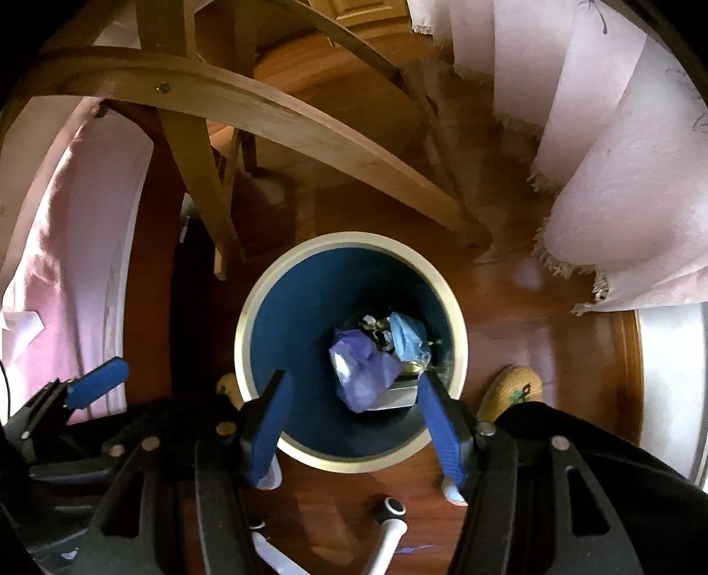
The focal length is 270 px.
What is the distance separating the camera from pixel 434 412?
9.4cm

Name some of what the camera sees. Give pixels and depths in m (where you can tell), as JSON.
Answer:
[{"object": "light blue face mask", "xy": [407, 339], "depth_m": 0.403}, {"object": "waste bin", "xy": [259, 310], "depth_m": 0.287}, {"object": "wooden chair", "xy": [283, 120], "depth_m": 0.161}, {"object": "crumpled purple bag", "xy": [365, 376], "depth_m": 0.359}, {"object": "pink fringed curtain", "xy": [620, 212]}, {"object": "wooden floor", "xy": [522, 319], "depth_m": 0.392}]

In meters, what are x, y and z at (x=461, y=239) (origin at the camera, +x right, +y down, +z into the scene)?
(0.188, -0.119, 0.447)

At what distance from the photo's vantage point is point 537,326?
0.382 metres

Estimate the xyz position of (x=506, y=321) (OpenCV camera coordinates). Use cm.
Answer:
(24.9, 2.5, 40.2)

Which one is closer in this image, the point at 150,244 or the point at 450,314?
the point at 450,314

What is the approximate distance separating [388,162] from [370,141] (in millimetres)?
26

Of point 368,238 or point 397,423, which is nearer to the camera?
point 368,238

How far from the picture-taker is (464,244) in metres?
0.443

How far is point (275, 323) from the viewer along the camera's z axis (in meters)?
0.317

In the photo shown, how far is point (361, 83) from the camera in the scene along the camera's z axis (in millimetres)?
606

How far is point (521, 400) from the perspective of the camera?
34.4cm

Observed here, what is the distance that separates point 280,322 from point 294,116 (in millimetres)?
234

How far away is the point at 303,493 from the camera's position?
45.4 cm

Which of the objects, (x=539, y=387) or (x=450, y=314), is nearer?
(x=450, y=314)

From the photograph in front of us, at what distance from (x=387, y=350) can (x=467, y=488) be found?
0.358m

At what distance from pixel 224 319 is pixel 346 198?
0.381 meters

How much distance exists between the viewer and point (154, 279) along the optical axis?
0.414 m
